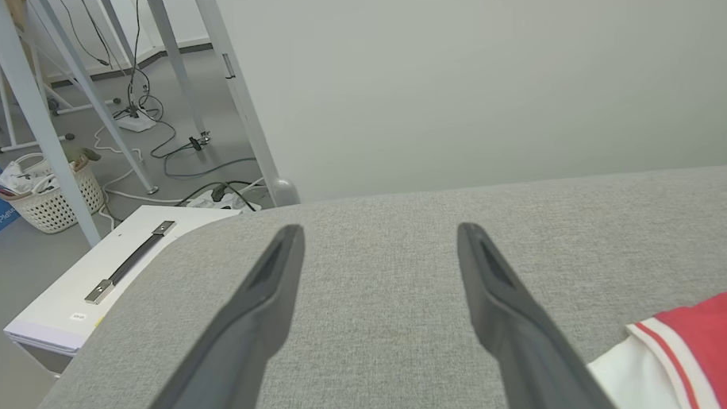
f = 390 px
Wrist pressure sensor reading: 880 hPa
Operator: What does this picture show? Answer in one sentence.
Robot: It shows a gripper's view over a grey fabric surface in front of a pale panel, with a case, a basket and cables off to the left.
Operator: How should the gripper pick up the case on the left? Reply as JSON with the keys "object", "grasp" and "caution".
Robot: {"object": "white case", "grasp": "close the fingers around the dark handle on its top", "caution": "lift slowly and keep clear of the cables nearby"}
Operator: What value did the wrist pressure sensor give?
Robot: The wrist pressure sensor read 880 hPa.
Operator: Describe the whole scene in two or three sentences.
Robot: A grey fabric-covered surface fills the foreground, with two dark gripper fingers reaching over it and a piece of red and white cloth at the right edge. Behind it stands a plain pale panel. To the left are a white case with a dark handle, a light-coloured basket, metal legs and several cables on a grey floor.
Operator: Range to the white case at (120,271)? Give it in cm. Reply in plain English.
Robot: I'd say 65.9 cm.
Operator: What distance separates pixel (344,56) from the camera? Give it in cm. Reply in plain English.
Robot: Estimated at 51.9 cm.
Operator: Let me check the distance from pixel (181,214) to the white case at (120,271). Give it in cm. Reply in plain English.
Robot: Approximately 16.4 cm.
